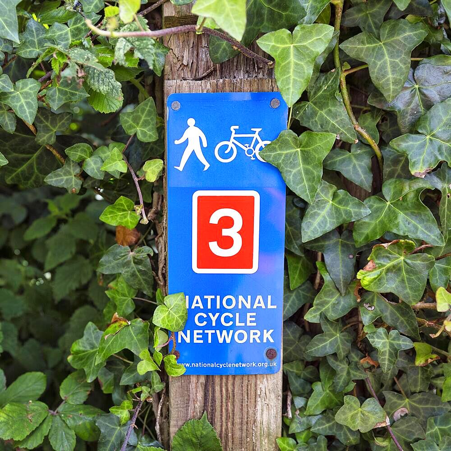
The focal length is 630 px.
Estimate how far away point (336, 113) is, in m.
0.559
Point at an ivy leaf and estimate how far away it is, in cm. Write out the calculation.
Position in the image: (398, 213)
Opposite edges: (354, 223), (429, 210)
Size in pixels = sqrt((429 - 354)^2 + (223 - 210)^2) = 76 px
Actual size ≈ 6.8 cm
Distance from the camera = focal length * actual size / size in pixels = 630 * 6.8 / 76 = 56.4 cm
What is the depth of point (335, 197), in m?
0.566
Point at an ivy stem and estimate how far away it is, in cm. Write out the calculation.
Position in the image: (178, 31)
Opposite edges: (86, 23), (273, 61)
Size in pixels = sqrt((273 - 86)^2 + (61 - 23)^2) = 191 px
Actual size ≈ 15.4 cm
Distance from the camera = focal length * actual size / size in pixels = 630 * 15.4 / 191 = 50.8 cm
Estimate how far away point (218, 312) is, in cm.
58.2
